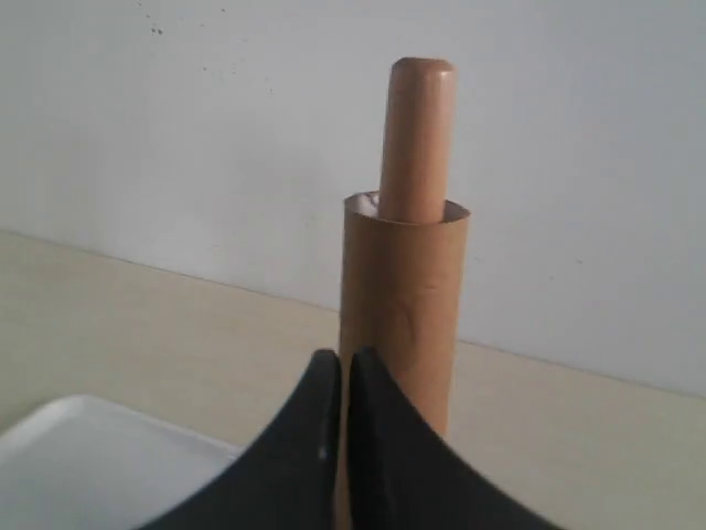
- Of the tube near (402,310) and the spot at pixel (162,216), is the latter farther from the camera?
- yes
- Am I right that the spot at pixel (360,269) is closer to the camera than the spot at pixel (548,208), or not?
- yes
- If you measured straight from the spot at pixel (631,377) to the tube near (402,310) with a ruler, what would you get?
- approx. 490 mm
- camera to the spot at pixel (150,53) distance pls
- approx. 678 mm
